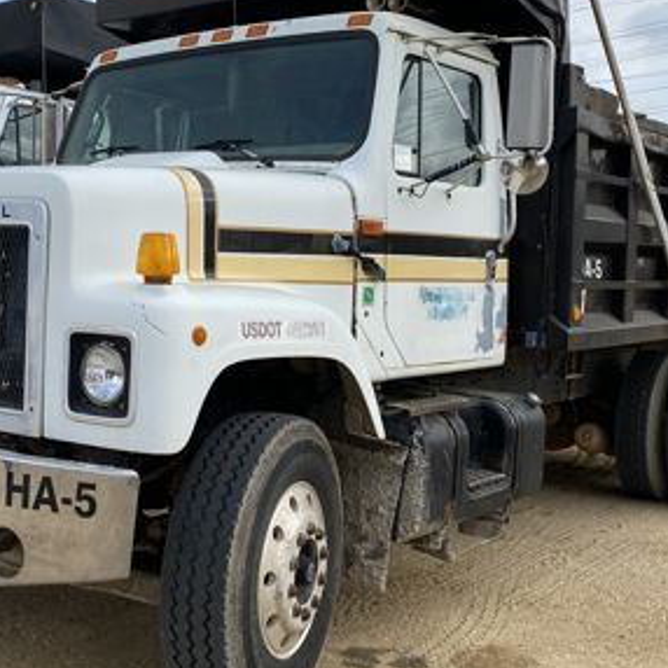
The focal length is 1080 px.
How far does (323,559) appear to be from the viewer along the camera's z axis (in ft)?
12.7

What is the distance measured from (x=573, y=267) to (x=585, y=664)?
2114 millimetres

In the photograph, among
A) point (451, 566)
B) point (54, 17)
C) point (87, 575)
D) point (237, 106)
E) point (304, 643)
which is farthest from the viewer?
point (54, 17)

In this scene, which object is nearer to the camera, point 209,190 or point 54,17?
point 209,190

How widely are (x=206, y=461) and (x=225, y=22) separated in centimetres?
290

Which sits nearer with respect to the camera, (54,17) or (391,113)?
(391,113)

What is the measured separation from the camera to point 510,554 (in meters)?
6.16

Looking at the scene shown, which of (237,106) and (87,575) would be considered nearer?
(87,575)

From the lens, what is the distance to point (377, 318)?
4.44 m

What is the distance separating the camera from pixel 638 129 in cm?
656

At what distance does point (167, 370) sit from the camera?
3.15m

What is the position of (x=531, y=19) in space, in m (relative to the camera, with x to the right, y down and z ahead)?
(0.98, -1.57, 5.50)

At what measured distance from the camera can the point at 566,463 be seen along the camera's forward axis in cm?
892

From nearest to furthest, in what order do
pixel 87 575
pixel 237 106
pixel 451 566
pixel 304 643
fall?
pixel 87 575 < pixel 304 643 < pixel 237 106 < pixel 451 566

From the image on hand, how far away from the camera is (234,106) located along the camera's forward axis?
4.67 meters

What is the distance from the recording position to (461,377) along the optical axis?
18.9ft

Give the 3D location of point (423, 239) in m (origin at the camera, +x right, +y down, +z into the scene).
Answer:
(0.38, -0.41, 4.71)

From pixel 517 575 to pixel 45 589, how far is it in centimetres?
243

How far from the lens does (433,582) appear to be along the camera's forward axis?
553 centimetres

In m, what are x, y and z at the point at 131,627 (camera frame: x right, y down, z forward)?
(-0.87, 1.27, 4.63)

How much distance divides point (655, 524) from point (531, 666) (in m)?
2.84

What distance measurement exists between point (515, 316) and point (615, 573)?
147cm

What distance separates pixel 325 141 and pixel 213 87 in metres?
0.67
